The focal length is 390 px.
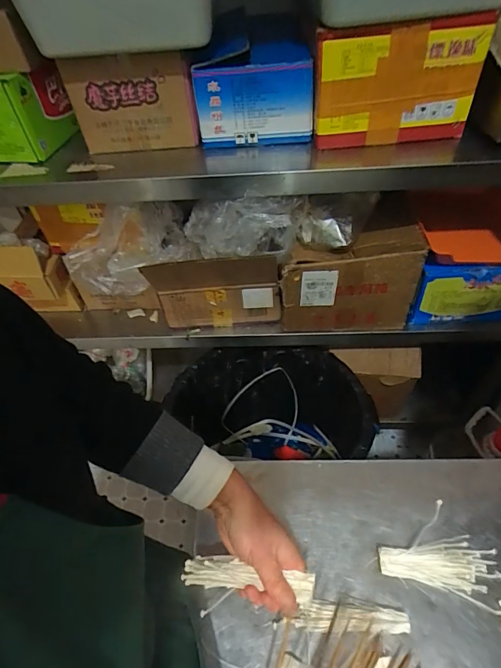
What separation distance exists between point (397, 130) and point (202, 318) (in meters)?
0.598

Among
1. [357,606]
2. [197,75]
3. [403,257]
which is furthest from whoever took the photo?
[403,257]

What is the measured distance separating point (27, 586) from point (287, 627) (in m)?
0.384

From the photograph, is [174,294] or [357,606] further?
[174,294]

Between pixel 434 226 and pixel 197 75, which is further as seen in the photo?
pixel 434 226

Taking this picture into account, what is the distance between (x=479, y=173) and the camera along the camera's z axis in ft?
2.359

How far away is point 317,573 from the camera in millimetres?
510

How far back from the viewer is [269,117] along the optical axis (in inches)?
28.38

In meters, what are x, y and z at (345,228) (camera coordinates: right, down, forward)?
(0.202, -0.223, 0.832)

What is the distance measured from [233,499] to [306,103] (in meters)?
0.672

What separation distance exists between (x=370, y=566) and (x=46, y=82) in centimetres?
102.1

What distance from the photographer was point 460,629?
46.7 cm

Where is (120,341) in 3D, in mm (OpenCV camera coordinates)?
(-355, 21, 1073)

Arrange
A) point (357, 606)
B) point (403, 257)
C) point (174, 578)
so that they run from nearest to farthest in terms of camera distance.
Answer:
point (174, 578) → point (357, 606) → point (403, 257)

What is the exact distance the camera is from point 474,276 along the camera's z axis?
33.99 inches

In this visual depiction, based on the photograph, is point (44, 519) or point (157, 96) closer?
point (44, 519)

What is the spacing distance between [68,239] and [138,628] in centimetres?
91.2

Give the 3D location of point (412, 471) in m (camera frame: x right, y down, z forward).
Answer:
(0.238, 0.203, 0.579)

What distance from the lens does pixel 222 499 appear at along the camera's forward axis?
16.92 inches

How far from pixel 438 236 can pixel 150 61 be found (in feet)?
2.379

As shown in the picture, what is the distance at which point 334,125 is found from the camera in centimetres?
70.5

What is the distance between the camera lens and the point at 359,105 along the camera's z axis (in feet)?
2.247

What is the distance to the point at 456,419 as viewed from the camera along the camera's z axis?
118.6cm
